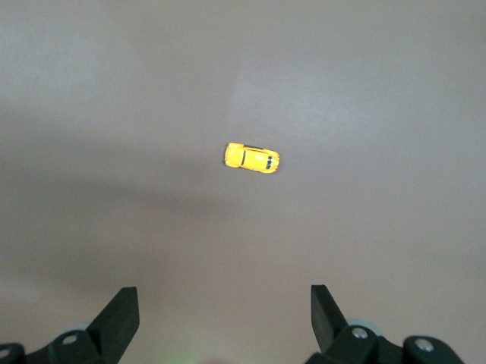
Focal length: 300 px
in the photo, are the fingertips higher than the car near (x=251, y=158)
No
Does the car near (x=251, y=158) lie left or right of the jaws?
Right
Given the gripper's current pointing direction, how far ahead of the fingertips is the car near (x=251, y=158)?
394 mm
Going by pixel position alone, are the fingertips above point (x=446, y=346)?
Yes
